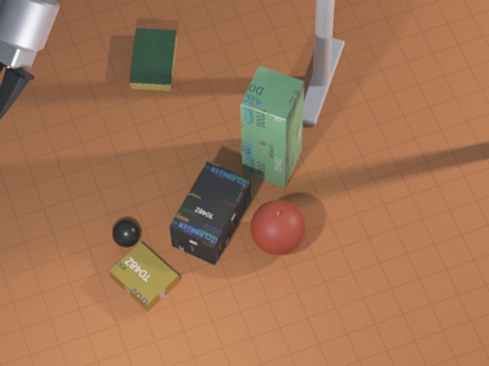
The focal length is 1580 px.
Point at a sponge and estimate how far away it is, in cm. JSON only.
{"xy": [153, 59], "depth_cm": 249.7}
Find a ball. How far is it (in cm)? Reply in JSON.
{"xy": [126, 233], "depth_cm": 233.9}
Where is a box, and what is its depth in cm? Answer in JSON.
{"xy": [144, 276], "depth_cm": 232.1}
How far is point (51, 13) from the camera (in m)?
2.045
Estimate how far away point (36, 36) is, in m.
2.046
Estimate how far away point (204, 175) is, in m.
2.347
